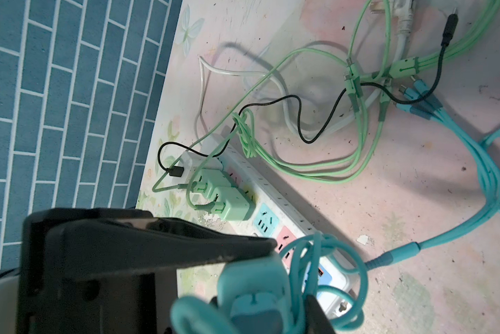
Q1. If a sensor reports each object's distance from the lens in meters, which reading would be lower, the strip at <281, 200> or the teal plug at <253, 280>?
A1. the teal plug

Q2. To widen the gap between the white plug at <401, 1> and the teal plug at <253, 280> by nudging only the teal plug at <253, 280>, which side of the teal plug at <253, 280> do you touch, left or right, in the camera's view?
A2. right

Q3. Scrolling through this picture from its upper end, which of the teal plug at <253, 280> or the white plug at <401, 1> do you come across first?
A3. the white plug

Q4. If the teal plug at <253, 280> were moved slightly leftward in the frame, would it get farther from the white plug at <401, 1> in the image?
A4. yes

